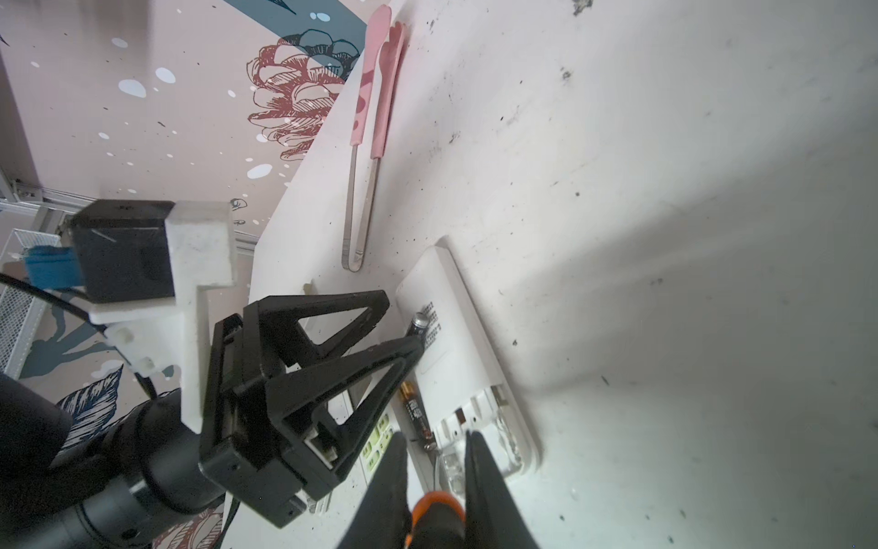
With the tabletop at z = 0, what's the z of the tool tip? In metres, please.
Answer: around 0.067 meters
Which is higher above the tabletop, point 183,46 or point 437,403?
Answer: point 183,46
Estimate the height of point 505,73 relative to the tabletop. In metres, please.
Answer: around 0.000 meters
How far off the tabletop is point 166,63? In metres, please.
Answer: around 0.197 meters
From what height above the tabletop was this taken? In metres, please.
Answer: around 0.134 meters
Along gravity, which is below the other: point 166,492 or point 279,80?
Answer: point 279,80
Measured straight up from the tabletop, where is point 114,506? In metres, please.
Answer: around 0.140 meters
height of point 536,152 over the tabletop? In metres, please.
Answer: around 0.000 meters
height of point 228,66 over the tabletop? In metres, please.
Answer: around 0.129 meters
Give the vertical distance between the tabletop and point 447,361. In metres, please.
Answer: around 0.017 meters
